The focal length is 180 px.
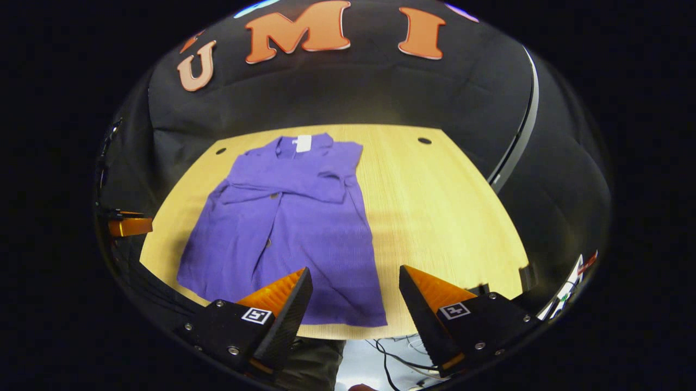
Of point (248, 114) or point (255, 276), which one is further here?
point (248, 114)

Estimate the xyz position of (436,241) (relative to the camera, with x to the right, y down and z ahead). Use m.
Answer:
(0.167, 0.089, 0.296)

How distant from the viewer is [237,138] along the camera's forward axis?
0.654 m

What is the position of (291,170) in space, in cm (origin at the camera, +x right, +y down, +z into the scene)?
(-14.3, -8.4, 41.4)

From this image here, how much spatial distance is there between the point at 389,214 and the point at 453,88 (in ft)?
1.987

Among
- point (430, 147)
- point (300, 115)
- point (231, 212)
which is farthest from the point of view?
point (300, 115)

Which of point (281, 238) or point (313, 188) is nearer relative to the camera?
point (281, 238)

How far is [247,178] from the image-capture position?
1.305ft

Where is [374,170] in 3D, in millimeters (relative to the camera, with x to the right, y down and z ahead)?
(66, -90, 451)

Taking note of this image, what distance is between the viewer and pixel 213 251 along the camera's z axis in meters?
0.257

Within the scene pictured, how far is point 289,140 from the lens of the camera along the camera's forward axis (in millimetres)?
573

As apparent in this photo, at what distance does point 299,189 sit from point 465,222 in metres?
0.374

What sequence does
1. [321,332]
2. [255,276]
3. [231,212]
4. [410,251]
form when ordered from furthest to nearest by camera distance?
[231,212] > [410,251] > [255,276] > [321,332]

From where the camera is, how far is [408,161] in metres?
0.483

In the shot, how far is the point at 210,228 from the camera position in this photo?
295mm

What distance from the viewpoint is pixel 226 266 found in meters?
0.240

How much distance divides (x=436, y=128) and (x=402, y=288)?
2.572 feet

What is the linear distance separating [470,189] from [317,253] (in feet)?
1.389

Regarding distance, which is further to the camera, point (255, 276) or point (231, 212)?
point (231, 212)

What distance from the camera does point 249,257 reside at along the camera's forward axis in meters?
0.259

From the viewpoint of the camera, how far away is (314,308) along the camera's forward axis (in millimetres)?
210

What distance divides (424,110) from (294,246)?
703mm

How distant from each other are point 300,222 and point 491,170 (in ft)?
2.973
